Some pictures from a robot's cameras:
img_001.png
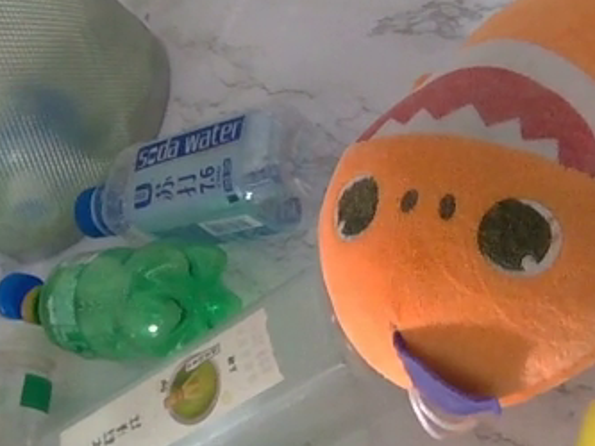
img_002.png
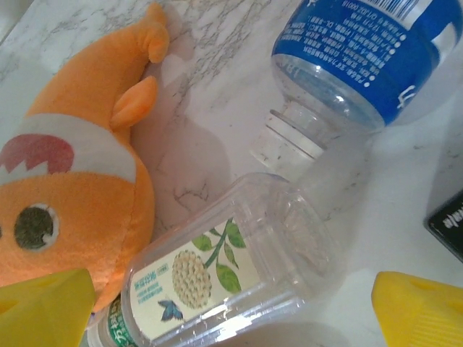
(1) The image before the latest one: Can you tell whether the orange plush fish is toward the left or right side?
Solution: Right
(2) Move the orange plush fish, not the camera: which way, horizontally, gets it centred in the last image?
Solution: Right
